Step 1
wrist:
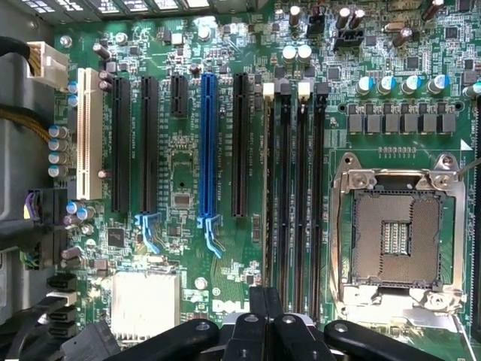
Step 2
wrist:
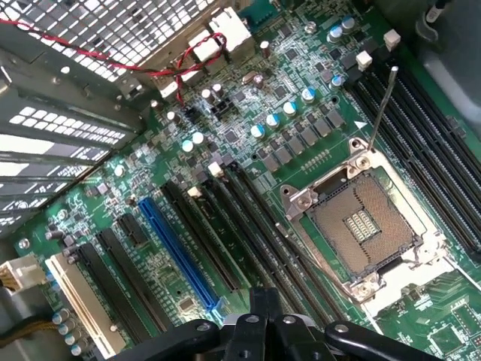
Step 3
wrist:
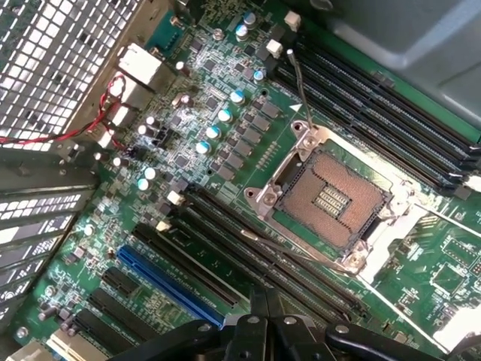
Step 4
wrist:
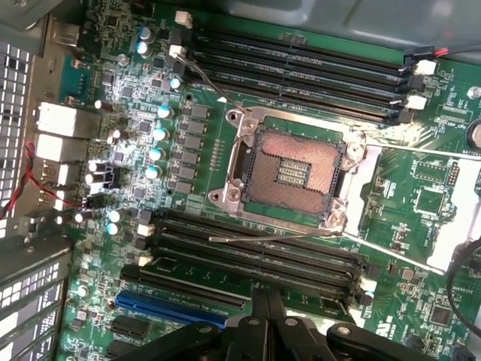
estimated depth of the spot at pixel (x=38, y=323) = 20.2 centimeters
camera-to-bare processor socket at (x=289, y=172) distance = 20.0 centimeters
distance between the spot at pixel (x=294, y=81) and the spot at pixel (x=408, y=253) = 13.8 centimeters
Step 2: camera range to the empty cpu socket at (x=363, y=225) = 19.9 centimeters
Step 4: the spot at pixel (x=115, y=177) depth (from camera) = 20.4 centimeters
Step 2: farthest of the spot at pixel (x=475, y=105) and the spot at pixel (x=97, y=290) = the spot at pixel (x=97, y=290)
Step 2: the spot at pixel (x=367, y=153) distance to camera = 19.5 centimeters
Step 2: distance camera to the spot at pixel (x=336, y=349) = 9.5 centimeters
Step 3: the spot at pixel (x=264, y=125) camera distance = 19.8 centimeters
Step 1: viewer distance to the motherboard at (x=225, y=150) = 19.4 centimeters
